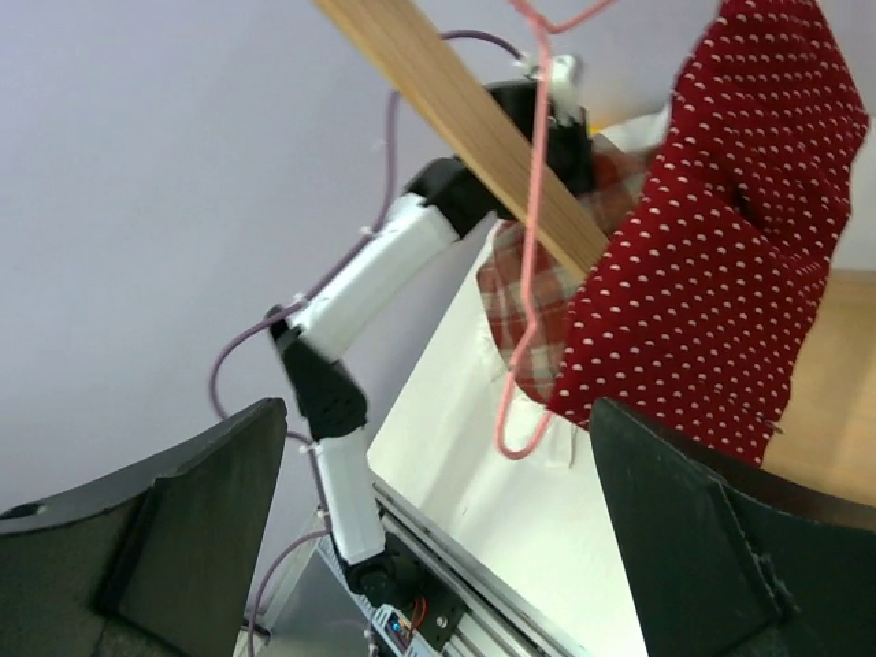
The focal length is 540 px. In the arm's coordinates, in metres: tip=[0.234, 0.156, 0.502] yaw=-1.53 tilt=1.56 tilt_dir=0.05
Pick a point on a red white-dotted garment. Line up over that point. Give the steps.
Red white-dotted garment: at (712, 260)
Spot straight below the gripper: (838, 645)
Error right in the image ≈ 0.063 m (measured in the arm's xy plane; from this camera angle, the point appears left of the landing spot)
Error up in the image ≈ 0.165 m
Image right, in the arm's axes = (cos(yaw), sin(yaw)) = (cos(-1.53), sin(-1.53)) = (0.041, -0.999)
Image up, in the arm's axes = (-sin(yaw), cos(yaw)) = (0.999, 0.041)
Move = error right * image right + error up * image up = 0.063 * (0.041, -0.999) + 0.165 * (0.999, 0.041) = (0.167, -0.056) m
Target = tip + move = (0.234, 0.156) + (0.167, -0.056) = (0.401, 0.100) m
Length of the move = sqrt(0.167^2 + (-0.056)^2) = 0.176 m
Lined up to begin with (within 0.02 m)? 0.176 >= 0.02, so no
